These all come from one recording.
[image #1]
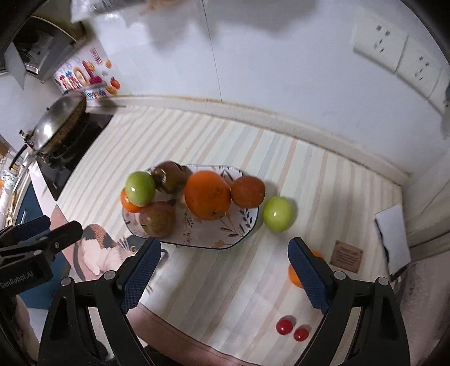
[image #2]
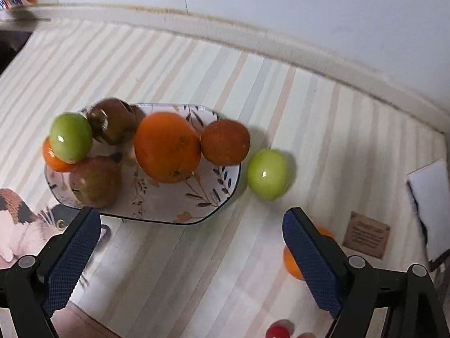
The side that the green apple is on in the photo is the left.
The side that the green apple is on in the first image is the left.
